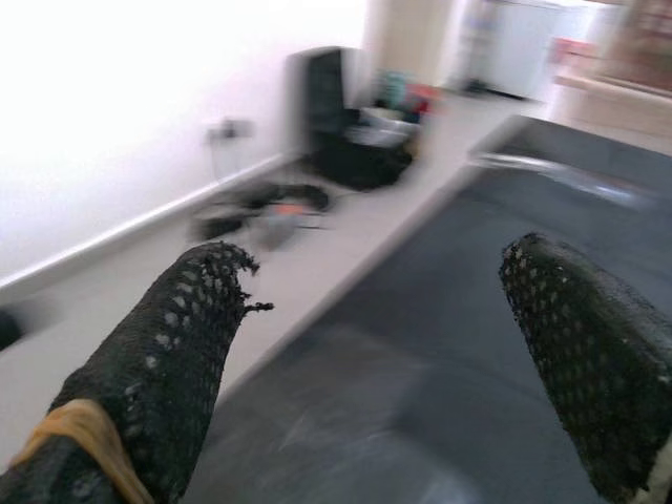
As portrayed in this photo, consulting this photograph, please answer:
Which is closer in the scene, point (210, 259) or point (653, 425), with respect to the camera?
point (653, 425)

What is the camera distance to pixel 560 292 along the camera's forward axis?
0.251 ft

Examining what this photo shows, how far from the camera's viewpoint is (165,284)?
7.7cm

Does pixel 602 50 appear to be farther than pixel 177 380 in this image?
Yes

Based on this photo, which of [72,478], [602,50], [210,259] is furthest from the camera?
[602,50]

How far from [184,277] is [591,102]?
109.1 centimetres

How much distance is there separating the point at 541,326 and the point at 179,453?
67 millimetres

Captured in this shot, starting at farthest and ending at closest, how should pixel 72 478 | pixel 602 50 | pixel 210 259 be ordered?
pixel 602 50
pixel 210 259
pixel 72 478

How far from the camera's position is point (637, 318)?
6.4 cm

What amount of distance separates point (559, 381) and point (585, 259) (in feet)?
0.08

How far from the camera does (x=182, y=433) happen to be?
0.07 meters

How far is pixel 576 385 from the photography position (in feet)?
0.23

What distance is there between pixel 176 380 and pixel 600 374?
0.214 feet

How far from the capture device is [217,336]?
0.08 meters

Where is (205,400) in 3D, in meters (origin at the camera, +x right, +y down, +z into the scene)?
(-0.022, 0.025, 0.071)

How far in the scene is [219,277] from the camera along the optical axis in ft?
0.28

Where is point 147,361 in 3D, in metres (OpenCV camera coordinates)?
(-0.028, 0.016, 0.062)

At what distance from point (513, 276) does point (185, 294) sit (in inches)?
2.63

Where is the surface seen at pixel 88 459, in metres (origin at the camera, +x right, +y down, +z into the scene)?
(-0.035, 0.029, 0.059)

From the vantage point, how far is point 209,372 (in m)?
0.07

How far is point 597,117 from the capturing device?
938 millimetres
